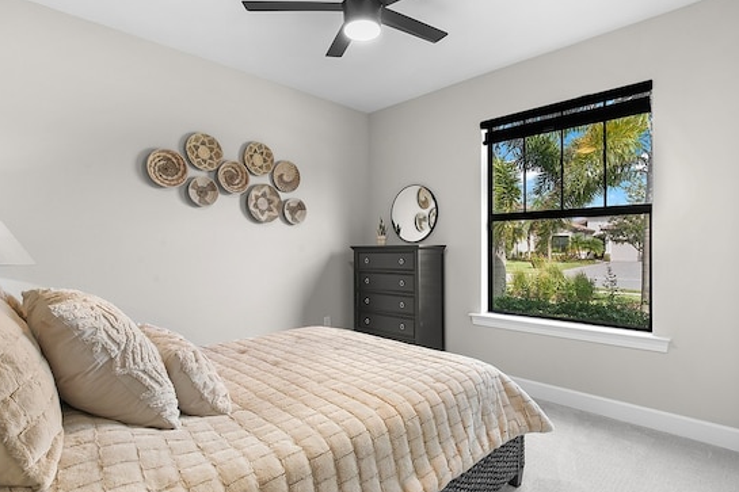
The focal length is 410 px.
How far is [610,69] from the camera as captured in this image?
294 centimetres

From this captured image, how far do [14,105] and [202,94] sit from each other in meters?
1.20

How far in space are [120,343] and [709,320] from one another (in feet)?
10.1

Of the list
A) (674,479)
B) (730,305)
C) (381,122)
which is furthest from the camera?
(381,122)

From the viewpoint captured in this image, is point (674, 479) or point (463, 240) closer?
point (674, 479)

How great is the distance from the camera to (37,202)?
96.1 inches

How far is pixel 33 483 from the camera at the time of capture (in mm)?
769

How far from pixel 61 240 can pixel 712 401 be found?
13.4 ft

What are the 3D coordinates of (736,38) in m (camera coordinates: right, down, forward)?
(2.09, -1.18, 2.48)

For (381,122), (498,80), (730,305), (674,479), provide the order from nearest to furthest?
(674,479) → (730,305) → (498,80) → (381,122)

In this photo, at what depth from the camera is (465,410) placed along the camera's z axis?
5.43 feet

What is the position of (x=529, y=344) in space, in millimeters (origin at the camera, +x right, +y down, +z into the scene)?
(1251, 782, 3282)

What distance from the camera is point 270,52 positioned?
3.14 meters

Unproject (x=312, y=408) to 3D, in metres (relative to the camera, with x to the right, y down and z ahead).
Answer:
(-0.19, 0.54, 1.35)

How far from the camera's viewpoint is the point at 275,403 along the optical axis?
1.40m

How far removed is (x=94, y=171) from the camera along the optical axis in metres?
2.67

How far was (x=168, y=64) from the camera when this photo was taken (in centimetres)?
303

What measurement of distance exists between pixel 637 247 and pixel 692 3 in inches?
59.3

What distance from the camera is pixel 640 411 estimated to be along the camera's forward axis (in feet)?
9.03

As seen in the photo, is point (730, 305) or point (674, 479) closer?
point (674, 479)

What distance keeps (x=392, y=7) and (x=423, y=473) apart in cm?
257

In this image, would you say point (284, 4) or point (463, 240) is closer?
point (284, 4)

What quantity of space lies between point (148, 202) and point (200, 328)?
1017 millimetres
